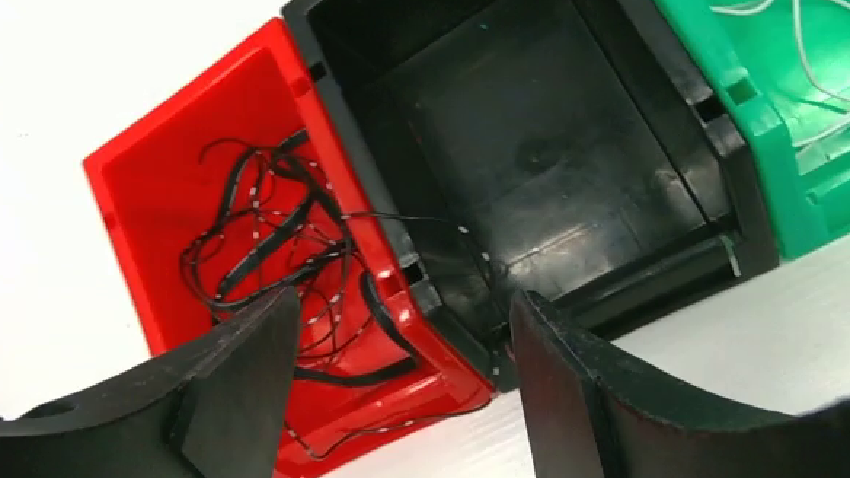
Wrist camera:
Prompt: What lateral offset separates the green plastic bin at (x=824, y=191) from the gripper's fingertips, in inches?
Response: Looks like 5.5 in right.

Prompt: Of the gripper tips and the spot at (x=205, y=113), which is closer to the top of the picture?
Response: The spot at (x=205, y=113) is nearer the top of the picture than the gripper tips.

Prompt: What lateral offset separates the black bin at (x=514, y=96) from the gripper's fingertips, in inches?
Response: Looks like 1.9 in right.

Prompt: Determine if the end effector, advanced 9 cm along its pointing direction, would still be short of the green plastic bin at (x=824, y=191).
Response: No

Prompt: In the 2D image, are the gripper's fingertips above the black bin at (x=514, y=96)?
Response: No.

